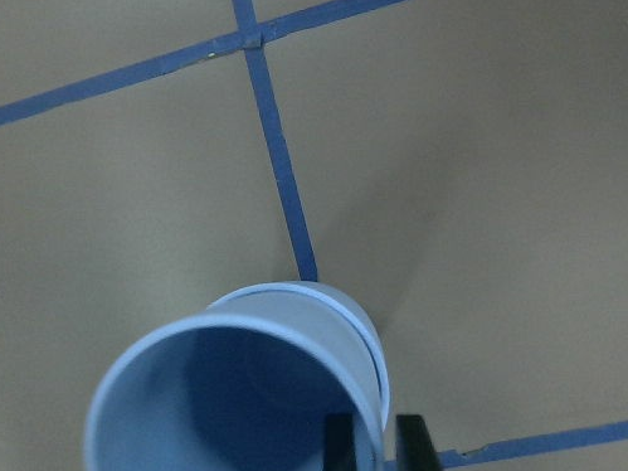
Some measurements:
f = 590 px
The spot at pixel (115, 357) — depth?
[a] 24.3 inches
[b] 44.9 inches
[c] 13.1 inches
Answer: c
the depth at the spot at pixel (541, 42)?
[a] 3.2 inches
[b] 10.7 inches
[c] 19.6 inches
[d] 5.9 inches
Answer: b
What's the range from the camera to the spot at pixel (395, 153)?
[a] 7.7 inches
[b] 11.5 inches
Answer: b
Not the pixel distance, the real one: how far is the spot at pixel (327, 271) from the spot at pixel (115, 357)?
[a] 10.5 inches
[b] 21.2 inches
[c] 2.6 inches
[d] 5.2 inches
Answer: d
